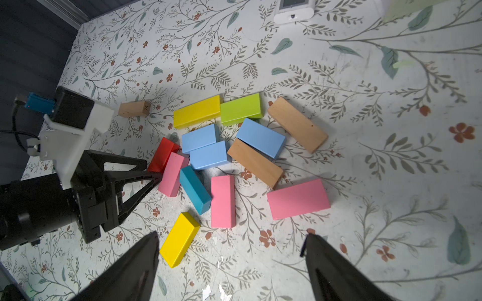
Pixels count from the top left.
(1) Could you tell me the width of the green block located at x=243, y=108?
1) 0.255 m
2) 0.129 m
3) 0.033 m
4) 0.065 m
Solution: 3)
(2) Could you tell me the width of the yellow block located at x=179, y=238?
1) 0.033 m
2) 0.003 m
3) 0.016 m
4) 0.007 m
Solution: 1)
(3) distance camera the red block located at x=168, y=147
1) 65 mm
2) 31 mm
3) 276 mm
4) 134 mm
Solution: 3)
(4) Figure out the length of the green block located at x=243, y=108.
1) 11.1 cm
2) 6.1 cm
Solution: 2)
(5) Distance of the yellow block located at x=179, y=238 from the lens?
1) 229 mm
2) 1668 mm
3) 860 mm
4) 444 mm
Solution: 1)
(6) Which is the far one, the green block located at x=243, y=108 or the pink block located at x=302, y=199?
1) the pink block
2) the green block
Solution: 2)
